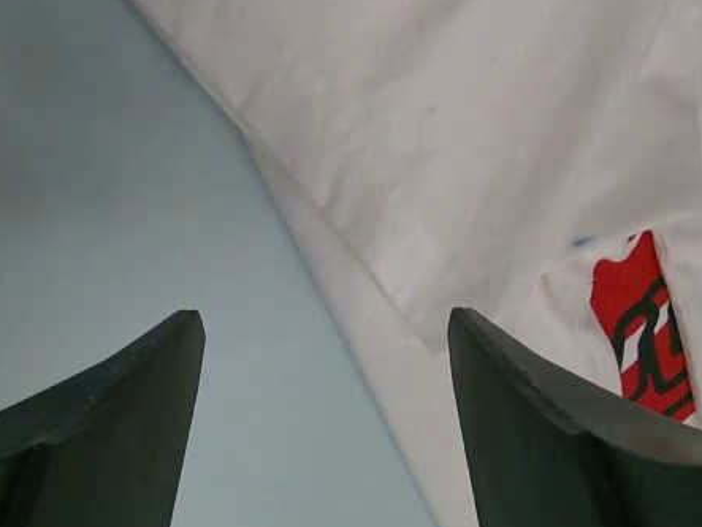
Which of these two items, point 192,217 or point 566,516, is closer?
point 566,516

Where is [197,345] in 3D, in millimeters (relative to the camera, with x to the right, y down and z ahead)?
(-36, 19, 146)

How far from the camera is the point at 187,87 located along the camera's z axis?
0.565 ft

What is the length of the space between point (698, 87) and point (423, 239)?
0.445 ft

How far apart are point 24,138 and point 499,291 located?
17.4cm

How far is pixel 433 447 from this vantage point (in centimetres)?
25.9

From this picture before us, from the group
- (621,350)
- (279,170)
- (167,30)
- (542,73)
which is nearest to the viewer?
(167,30)

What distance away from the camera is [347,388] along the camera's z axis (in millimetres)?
230

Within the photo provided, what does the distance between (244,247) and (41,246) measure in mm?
59

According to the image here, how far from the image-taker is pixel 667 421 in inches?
3.38

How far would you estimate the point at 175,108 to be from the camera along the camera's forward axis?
0.173 meters

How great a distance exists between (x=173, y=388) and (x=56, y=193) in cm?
7.7

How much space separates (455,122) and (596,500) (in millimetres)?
158

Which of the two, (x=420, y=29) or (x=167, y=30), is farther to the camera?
(x=420, y=29)

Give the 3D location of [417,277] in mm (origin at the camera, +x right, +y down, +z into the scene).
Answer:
(24, 5, 226)

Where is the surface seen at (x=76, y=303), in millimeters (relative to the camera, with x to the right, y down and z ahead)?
(-81, 12, 179)

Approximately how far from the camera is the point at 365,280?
217 millimetres

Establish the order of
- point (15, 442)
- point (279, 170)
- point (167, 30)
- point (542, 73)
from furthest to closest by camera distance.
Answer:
point (542, 73) > point (279, 170) > point (167, 30) > point (15, 442)

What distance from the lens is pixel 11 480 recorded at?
0.204 feet

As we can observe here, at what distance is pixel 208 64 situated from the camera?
0.564ft

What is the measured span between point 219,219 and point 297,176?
2.8 centimetres

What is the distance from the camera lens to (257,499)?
0.754ft

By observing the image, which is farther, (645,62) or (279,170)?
(645,62)
